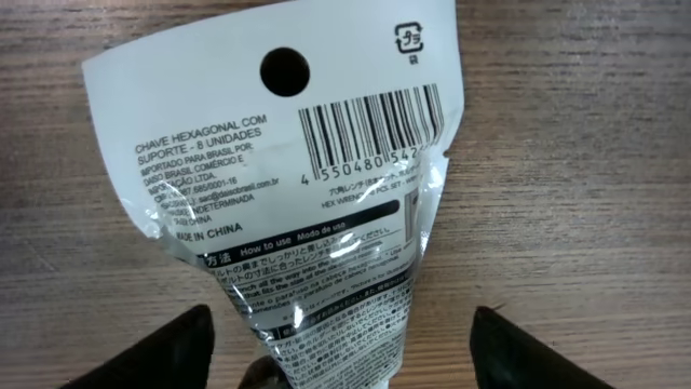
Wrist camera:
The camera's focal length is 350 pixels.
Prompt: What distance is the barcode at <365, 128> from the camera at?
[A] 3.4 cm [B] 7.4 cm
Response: B

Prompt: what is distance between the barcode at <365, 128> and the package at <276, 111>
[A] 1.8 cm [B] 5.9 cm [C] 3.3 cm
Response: A

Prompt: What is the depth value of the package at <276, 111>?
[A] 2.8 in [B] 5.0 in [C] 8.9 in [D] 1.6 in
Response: A

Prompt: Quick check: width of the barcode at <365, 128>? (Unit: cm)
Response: 1.5 cm.

